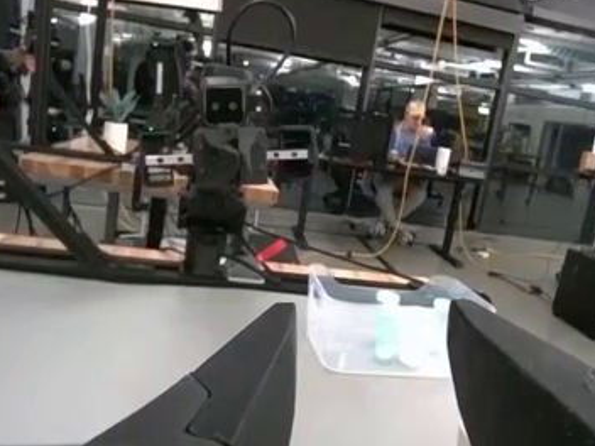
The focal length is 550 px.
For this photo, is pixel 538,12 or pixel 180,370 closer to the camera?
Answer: Pixel 180,370
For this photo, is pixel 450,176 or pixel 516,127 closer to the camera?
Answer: Pixel 450,176
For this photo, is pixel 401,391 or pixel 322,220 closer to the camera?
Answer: Pixel 401,391
